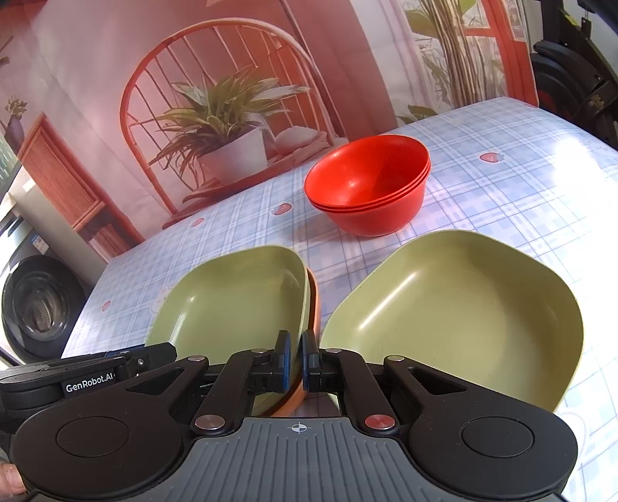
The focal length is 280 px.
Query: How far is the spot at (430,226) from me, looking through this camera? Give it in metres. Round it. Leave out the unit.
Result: 0.24
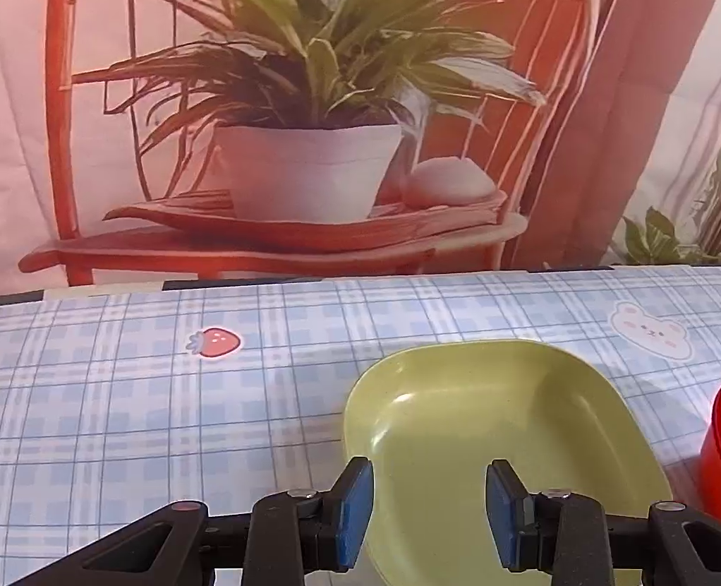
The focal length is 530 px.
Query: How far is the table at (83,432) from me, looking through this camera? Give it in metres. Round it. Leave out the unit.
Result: 0.23
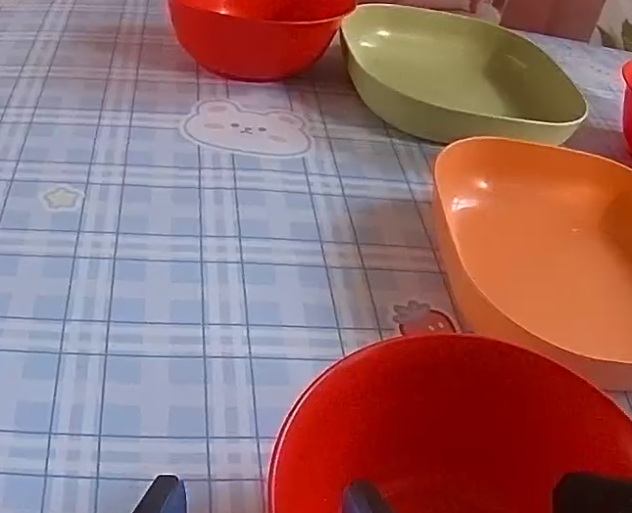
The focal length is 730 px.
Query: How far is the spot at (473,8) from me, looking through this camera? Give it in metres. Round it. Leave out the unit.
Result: 0.68
